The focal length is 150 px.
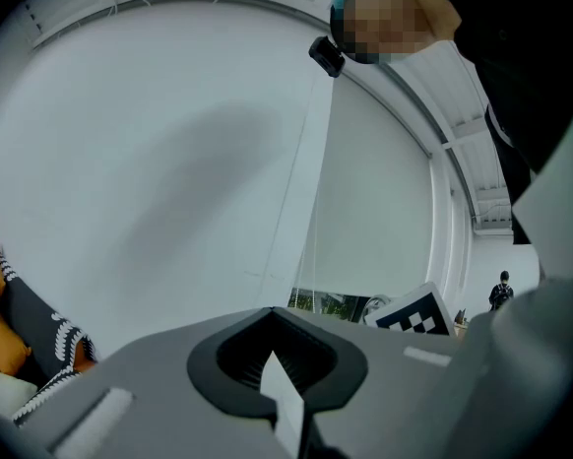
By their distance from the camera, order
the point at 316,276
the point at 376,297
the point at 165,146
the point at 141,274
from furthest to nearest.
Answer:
the point at 316,276 → the point at 376,297 → the point at 165,146 → the point at 141,274

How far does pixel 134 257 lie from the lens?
0.251 meters

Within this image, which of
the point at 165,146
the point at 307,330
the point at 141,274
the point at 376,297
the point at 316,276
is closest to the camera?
the point at 307,330

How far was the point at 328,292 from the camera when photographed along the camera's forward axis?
2.157 feet

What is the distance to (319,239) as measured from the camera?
64.3cm

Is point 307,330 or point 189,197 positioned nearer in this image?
point 307,330

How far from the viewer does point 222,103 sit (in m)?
0.342

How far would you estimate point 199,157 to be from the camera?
0.320 m

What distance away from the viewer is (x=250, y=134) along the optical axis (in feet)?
1.225

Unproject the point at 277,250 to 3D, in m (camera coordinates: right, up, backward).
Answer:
(-0.025, -0.056, -0.390)

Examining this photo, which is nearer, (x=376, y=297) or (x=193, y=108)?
(x=193, y=108)

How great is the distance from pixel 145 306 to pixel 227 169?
1.373 ft

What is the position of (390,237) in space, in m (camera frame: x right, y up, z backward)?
(0.665, -0.048, -0.858)

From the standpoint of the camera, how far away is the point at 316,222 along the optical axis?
0.639 meters

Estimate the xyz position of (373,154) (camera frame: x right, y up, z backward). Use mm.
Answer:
(555, 475, -827)

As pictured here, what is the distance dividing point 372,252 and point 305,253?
17.33 inches

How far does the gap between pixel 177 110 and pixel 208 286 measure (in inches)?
19.67

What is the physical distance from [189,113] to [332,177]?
0.619 meters

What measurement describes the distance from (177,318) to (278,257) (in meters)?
0.313

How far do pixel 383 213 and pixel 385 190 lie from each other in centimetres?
15.3

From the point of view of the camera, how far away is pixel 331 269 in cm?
66.5

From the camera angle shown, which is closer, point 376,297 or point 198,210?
point 198,210

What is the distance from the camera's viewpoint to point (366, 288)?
0.765 meters
